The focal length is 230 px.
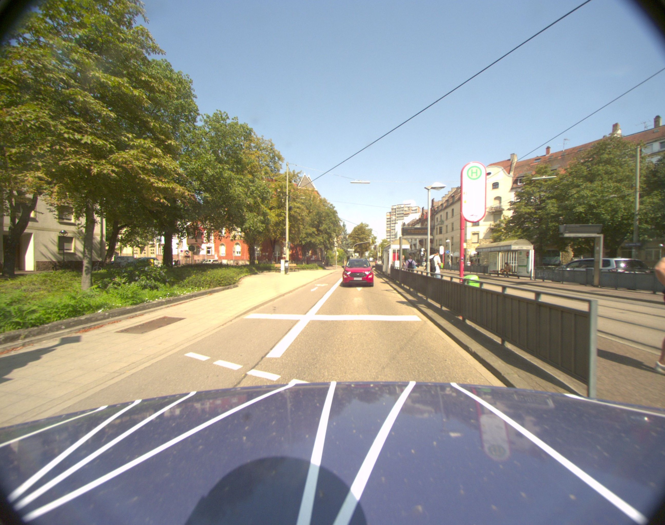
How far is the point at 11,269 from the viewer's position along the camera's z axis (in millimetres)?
16643

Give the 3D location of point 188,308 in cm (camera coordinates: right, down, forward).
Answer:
(-469, 140, 755)

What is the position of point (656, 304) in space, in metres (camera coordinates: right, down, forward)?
(3.65, 0.44, 2.64)

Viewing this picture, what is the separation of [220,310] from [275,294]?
3454mm

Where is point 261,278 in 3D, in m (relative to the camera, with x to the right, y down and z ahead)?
(-5.24, 0.98, 16.95)

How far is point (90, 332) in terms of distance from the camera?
5.03 meters

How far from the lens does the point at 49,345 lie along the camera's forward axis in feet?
14.1

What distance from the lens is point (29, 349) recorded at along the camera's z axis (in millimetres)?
4083

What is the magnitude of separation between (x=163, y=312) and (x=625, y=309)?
1612 cm

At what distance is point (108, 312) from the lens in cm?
596

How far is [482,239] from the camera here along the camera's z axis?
47.1 m

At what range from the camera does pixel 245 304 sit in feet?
27.2

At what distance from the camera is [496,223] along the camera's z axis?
1800 inches

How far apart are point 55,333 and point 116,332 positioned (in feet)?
2.96

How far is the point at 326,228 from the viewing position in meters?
32.3

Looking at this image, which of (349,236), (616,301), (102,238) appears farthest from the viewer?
(349,236)

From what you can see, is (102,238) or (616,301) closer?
(616,301)

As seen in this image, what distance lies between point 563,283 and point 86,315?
21.2 meters

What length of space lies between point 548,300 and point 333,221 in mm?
26168

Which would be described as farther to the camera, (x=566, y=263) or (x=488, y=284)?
(x=566, y=263)

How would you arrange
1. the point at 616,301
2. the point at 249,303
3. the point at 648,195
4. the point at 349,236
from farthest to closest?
the point at 349,236 → the point at 648,195 → the point at 616,301 → the point at 249,303

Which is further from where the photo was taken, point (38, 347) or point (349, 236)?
point (349, 236)

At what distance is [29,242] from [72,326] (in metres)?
26.6
